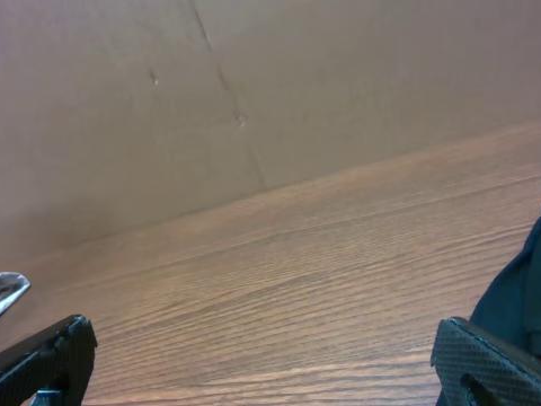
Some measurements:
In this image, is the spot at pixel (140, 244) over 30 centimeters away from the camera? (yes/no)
yes
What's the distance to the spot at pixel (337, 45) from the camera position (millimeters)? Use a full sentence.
Looking through the camera, the spot at pixel (337, 45) is about 529 millimeters away.
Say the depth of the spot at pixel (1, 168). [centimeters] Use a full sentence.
The spot at pixel (1, 168) is at a depth of 65.4 centimeters.
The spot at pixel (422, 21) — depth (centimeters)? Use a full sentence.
The spot at pixel (422, 21) is at a depth of 50.9 centimeters.
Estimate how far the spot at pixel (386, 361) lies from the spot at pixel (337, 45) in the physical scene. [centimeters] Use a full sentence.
The spot at pixel (337, 45) and the spot at pixel (386, 361) are 42.7 centimeters apart.
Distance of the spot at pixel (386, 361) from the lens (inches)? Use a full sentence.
Seen from the camera, the spot at pixel (386, 361) lies at a depth of 11.3 inches.
